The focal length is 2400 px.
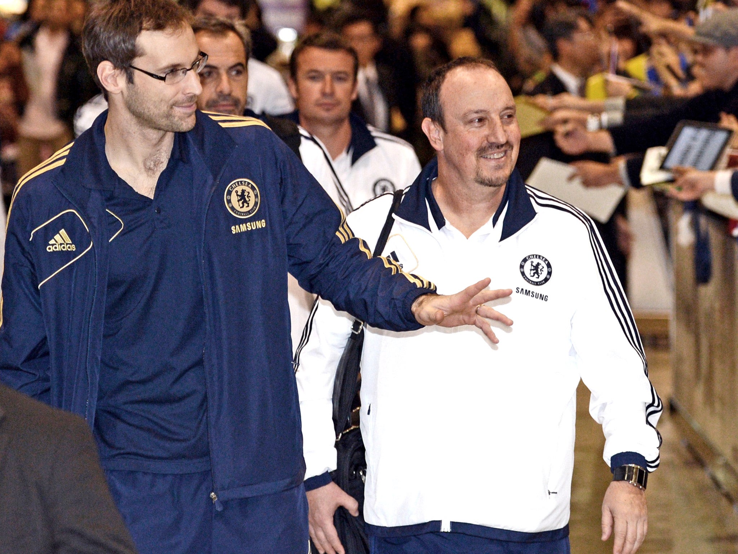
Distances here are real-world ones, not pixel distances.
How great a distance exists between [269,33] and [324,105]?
7001 mm

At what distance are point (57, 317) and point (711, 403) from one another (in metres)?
8.83

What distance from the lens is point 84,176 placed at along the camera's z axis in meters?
6.62

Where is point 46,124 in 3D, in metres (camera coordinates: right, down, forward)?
(-3.29, -1.55, 24.48)

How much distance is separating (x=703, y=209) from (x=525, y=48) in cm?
994

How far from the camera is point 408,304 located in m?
6.55

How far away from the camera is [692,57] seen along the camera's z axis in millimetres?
17234

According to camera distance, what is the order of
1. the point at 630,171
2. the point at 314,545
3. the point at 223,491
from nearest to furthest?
the point at 223,491 → the point at 314,545 → the point at 630,171

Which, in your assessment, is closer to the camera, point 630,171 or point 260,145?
point 260,145

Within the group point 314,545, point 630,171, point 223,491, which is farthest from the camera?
point 630,171

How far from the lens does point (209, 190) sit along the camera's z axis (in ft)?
21.9

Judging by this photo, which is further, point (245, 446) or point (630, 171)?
point (630, 171)

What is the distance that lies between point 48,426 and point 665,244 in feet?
72.2

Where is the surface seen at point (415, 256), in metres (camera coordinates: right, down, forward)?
(0.15, -0.06, 7.54)

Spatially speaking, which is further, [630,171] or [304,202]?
[630,171]

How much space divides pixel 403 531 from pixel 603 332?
0.85 m

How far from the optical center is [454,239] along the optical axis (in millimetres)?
7523

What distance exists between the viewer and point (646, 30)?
15.9m

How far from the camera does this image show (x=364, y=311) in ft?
22.1

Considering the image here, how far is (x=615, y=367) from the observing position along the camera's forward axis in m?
7.20

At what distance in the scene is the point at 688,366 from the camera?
53.0 feet

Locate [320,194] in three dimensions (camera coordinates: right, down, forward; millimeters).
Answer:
(-143, -241, 7027)

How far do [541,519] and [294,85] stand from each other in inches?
220
